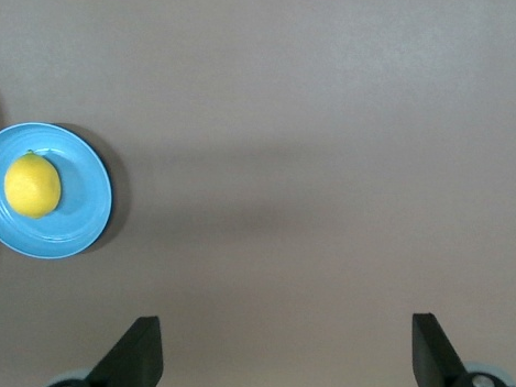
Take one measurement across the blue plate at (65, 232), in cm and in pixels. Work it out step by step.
Physical span ≈ 19.7 cm
Edge pixels: (41, 123), (41, 257)
Span in the image = 257 - 123 = 134 px
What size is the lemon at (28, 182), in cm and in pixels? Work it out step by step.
Physical span ≈ 7.7 cm
Edge pixels: (11, 165), (54, 208)
Span in the image = √((54 - 11)² + (208 - 165)²) = 61 px
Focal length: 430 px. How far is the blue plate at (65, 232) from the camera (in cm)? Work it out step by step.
Distance from the camera = focal length · physical span / span in the image = 430 · 19.7 / 134 = 63.2 cm
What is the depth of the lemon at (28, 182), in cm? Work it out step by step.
Distance from the camera = focal length · physical span / span in the image = 430 · 7.7 / 61 = 54.3 cm
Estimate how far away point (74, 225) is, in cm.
62.0
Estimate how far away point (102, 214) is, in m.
0.606
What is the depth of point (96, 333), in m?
0.662
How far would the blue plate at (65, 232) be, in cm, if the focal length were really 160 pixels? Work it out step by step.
Distance from the camera = focal length · physical span / span in the image = 160 · 19.7 / 134 = 23.5 cm
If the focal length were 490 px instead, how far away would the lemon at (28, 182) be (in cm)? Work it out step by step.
Distance from the camera = focal length · physical span / span in the image = 490 · 7.7 / 61 = 61.9 cm
